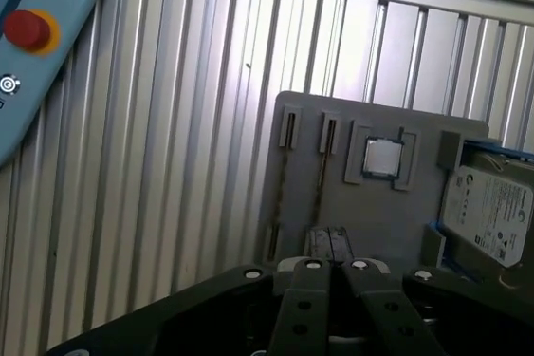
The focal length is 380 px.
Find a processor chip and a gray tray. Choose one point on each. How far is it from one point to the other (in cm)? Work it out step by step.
Processor chip: pixel (381, 159), depth ≈ 34.4 cm
Gray tray: pixel (376, 216), depth ≈ 36.0 cm
Gap across the image ≈ 5.7 cm
Depth gap = 36.0 - 34.4 = 1.6 cm
Distance = √(gap across the image² + depth gap²) = √(5.7² + 1.6²) = 5.9 cm
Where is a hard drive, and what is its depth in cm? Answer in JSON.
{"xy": [505, 222], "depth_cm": 26.3}
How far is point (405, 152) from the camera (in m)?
0.347
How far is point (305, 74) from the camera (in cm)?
35.4
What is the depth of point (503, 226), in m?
0.265
